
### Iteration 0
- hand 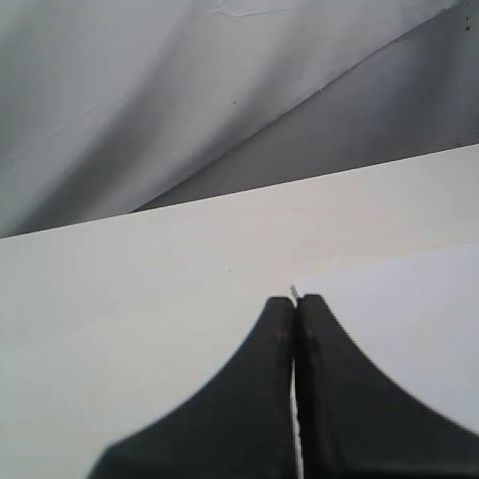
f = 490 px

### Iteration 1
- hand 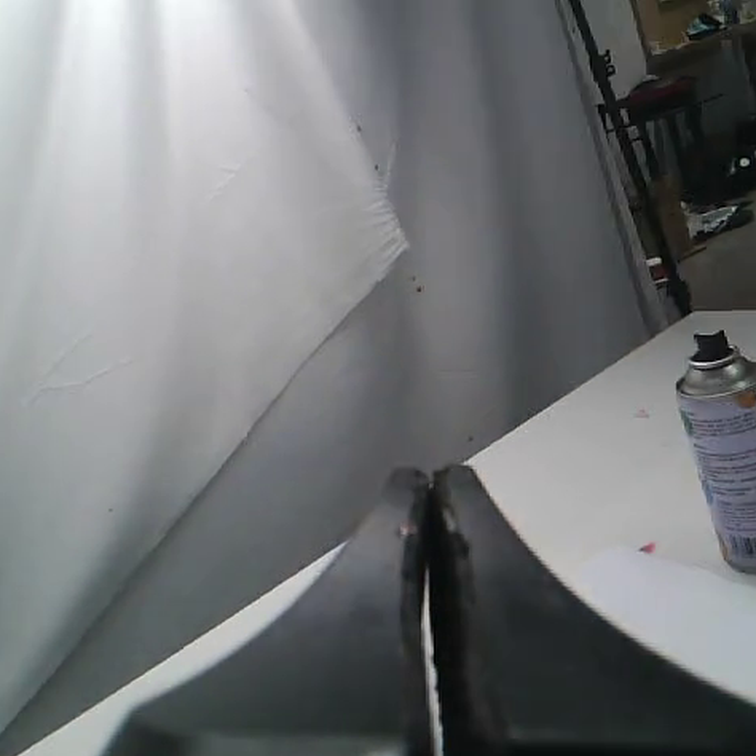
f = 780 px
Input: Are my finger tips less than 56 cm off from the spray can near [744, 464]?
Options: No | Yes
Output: Yes
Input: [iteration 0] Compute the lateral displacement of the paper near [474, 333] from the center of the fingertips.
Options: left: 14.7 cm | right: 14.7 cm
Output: right: 14.7 cm
